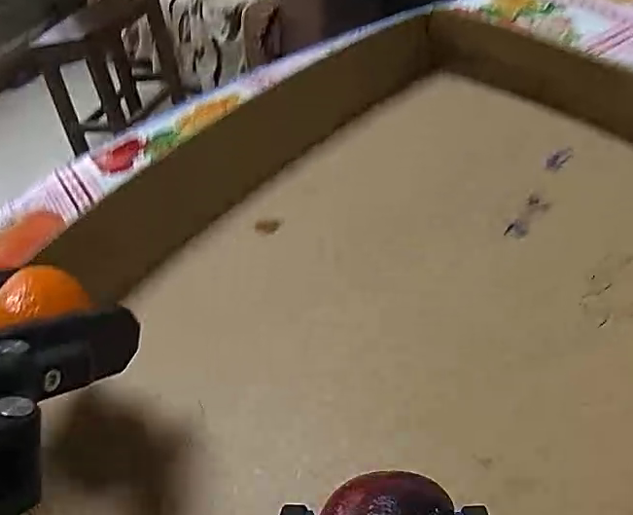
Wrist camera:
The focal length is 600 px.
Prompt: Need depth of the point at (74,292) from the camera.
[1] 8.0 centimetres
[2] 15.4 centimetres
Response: 2

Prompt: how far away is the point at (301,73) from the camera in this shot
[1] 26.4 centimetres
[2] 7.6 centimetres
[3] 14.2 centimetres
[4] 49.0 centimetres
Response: 1

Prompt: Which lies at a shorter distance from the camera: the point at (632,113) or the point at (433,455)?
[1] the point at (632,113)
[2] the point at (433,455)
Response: 2

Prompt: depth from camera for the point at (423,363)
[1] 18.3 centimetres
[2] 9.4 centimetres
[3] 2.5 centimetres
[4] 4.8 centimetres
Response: 1

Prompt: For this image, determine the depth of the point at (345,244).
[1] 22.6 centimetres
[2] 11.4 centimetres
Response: 1

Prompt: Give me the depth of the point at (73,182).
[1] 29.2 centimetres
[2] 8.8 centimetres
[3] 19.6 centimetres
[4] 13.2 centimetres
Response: 1

